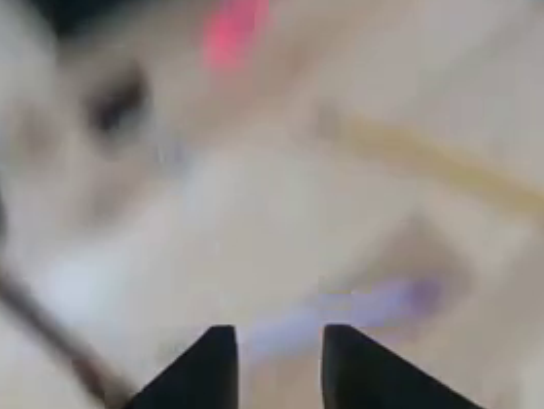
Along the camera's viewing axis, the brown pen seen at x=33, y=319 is 28.0 cm out.
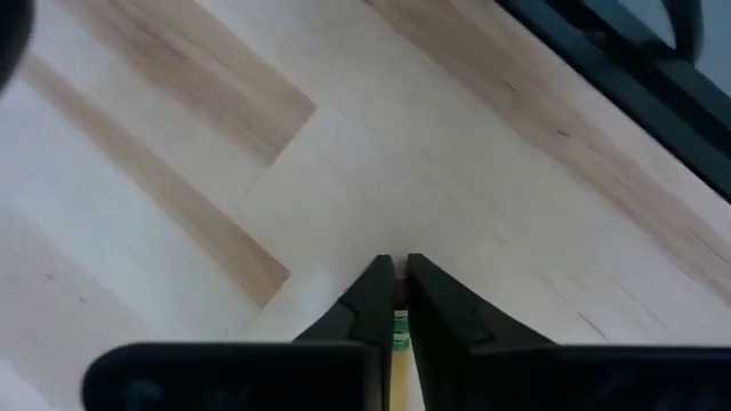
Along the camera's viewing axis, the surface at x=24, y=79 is 10.5 cm out.
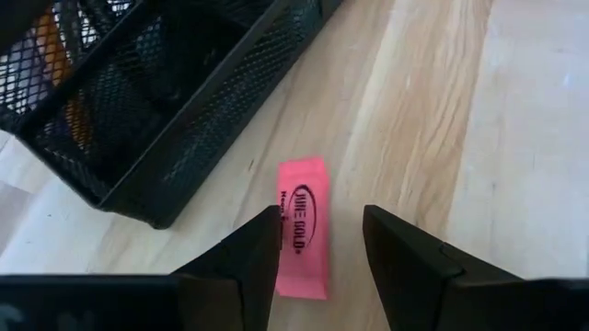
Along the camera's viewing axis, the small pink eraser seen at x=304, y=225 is 10.9 cm out.
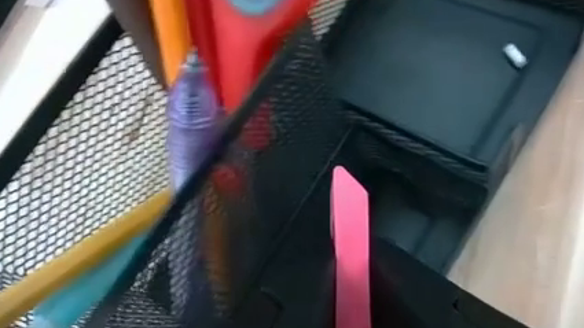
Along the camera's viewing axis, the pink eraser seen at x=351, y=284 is 9.2 cm out.
